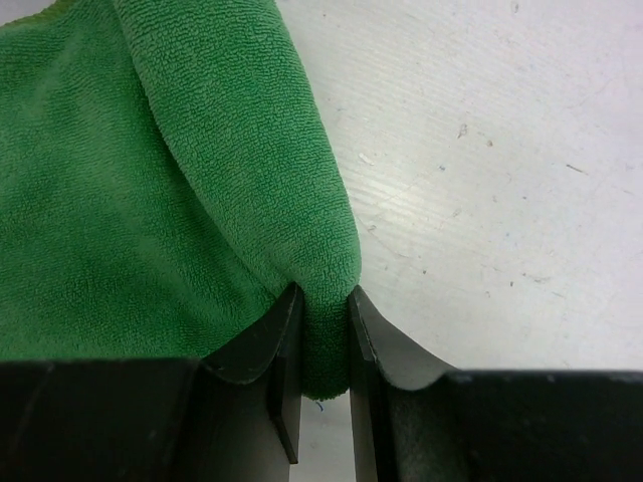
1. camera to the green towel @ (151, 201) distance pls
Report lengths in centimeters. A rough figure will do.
About 15 cm from the camera.
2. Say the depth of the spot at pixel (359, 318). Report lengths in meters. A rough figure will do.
Its depth is about 0.11 m.
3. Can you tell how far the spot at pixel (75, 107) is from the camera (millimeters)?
Somewhere near 141 mm.
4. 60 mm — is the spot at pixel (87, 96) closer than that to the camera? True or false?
false
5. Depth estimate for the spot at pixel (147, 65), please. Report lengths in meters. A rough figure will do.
It's roughly 0.13 m from the lens.
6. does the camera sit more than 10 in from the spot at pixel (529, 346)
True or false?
false
